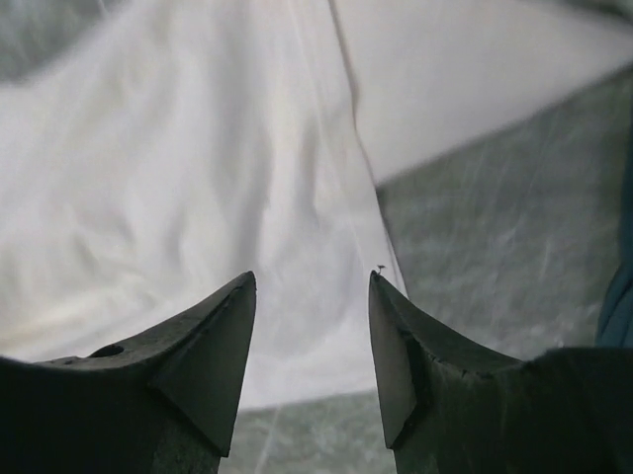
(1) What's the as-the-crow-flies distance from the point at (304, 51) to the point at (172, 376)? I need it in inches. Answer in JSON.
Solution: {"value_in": 7.7}
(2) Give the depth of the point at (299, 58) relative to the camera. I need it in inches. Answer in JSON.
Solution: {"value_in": 8.6}
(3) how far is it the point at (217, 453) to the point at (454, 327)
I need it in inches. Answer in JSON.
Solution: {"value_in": 7.4}
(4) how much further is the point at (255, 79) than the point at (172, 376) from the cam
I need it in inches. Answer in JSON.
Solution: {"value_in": 6.0}
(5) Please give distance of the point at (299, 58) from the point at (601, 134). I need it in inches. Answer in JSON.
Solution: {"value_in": 6.9}
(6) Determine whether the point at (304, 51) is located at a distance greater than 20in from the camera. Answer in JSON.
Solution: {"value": false}
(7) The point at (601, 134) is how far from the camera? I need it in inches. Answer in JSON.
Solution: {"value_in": 8.5}
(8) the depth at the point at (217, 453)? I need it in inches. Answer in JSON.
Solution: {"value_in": 3.9}
